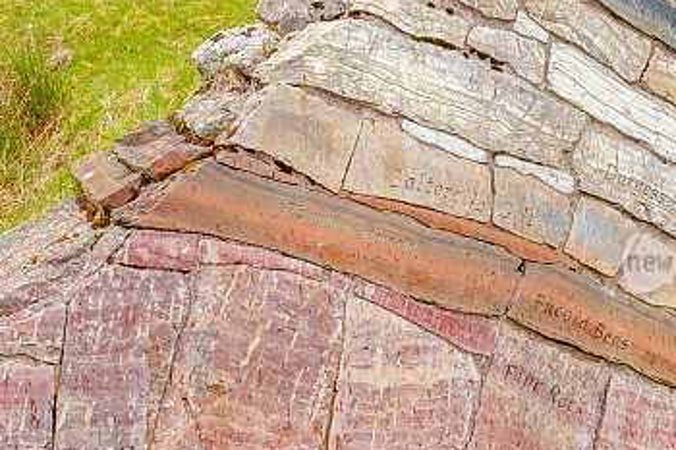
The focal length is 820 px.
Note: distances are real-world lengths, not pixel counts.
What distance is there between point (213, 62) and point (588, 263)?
1.94 m

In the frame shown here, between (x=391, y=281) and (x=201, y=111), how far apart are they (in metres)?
1.09

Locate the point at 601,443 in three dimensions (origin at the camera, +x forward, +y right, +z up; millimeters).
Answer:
(3514, 1102, -924)

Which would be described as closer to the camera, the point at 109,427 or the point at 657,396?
the point at 109,427

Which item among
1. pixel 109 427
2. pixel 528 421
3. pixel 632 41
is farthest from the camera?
pixel 632 41

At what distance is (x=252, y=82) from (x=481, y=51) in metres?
1.02

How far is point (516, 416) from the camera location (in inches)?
132

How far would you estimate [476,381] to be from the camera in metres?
3.30

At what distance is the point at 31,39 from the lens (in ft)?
24.4

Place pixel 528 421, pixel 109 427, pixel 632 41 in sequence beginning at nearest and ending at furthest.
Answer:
pixel 109 427, pixel 528 421, pixel 632 41

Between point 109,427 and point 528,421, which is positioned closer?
point 109,427

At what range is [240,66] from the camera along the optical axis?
373 cm

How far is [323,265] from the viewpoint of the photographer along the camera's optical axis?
126 inches

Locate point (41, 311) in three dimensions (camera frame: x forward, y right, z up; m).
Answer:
(2.93, -1.09, -0.32)

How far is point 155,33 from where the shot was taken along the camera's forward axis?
7711 millimetres

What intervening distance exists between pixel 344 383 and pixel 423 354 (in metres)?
0.35

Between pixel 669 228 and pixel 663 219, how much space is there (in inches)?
2.2

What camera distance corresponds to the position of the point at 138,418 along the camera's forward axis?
290 centimetres

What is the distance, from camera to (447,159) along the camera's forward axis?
11.4 ft

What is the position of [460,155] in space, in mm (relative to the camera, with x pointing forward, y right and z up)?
(3498, 504, 285)

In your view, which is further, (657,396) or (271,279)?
(657,396)

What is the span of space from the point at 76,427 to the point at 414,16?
218 centimetres

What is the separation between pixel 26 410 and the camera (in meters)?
2.82
